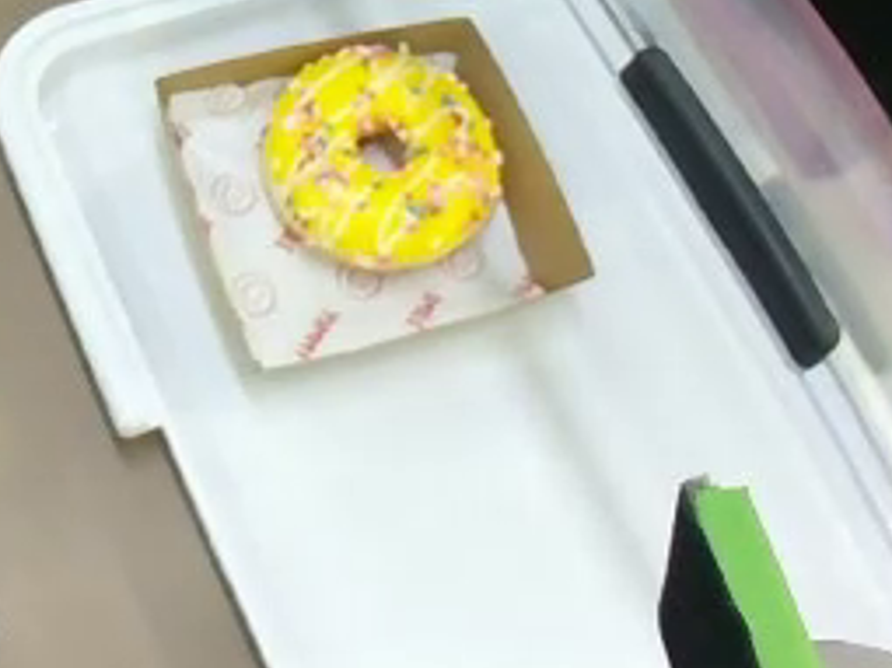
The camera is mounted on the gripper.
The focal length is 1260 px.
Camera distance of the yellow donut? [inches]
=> Around 19.0 inches.
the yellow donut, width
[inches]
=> Around 3.7 inches.
